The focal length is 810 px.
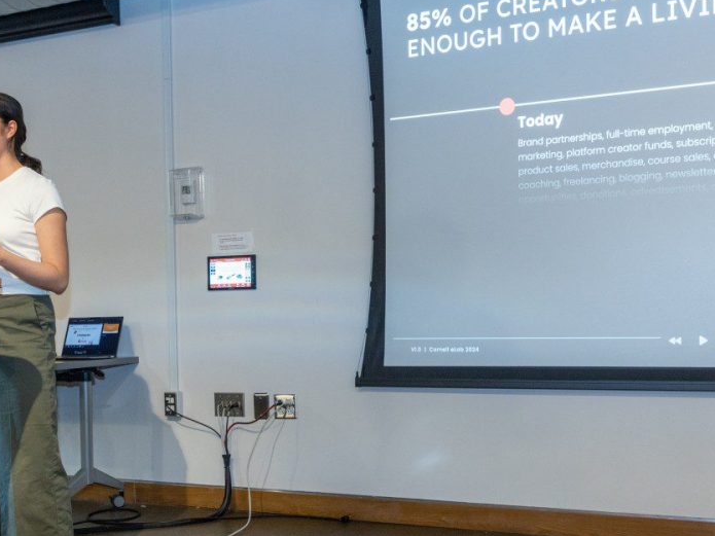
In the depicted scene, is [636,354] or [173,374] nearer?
[636,354]

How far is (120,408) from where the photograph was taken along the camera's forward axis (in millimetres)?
3799

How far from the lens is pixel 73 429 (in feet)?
12.7

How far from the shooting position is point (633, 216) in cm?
308

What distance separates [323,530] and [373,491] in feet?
0.90

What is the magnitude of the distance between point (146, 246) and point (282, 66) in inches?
41.6

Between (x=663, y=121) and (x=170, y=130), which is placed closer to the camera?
(x=663, y=121)

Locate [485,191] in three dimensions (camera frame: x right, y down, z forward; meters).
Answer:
(0.51, -0.30, 3.26)

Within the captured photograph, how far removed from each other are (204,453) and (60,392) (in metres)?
0.85

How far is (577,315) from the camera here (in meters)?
3.13

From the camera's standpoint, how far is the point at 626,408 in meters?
3.09

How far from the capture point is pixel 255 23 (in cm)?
364

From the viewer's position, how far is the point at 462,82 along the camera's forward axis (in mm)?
3310

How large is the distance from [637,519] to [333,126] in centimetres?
197

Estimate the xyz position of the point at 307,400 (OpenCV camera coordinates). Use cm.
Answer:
(-22, 58, 351)

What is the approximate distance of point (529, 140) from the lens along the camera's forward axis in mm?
3214

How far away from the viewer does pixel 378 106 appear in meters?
3.40

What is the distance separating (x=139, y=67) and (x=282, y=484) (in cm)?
206

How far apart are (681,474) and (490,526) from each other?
29.1 inches

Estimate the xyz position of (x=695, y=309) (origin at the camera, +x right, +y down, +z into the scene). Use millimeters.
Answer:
(1220, 149, 2997)

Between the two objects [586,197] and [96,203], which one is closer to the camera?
[586,197]
